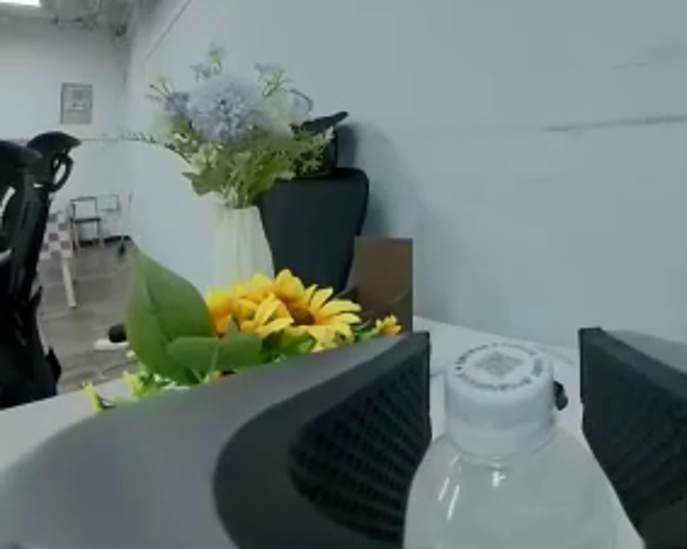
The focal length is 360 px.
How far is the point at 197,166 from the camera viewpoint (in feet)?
1.259

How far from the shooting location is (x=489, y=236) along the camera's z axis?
2.351 feet

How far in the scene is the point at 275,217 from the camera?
1098mm

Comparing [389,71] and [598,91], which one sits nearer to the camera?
[598,91]

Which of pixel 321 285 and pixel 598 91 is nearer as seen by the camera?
pixel 598 91

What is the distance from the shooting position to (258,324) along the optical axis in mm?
279

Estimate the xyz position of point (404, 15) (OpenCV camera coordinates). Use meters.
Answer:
(0.101, -0.612, 0.745)

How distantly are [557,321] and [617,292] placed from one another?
0.465 feet

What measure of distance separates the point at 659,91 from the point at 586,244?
0.985ft

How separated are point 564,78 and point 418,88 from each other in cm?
36.2

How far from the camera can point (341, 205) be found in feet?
2.878

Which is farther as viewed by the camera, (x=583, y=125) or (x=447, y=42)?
(x=447, y=42)

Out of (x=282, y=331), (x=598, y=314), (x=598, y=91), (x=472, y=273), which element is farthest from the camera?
(x=472, y=273)

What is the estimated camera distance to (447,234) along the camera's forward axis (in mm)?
805

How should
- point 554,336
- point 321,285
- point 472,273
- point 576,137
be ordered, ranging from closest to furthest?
1. point 576,137
2. point 554,336
3. point 472,273
4. point 321,285

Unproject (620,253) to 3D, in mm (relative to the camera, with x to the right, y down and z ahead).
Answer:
(449, -8, 503)

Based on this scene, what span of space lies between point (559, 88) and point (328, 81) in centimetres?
73.1

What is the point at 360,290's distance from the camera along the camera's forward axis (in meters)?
0.507

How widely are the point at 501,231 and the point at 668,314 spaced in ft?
1.167

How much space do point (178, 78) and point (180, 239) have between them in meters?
1.128

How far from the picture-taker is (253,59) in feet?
4.711

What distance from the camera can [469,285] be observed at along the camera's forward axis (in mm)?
796

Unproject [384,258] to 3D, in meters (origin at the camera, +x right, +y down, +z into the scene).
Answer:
(0.051, -0.019, 0.483)
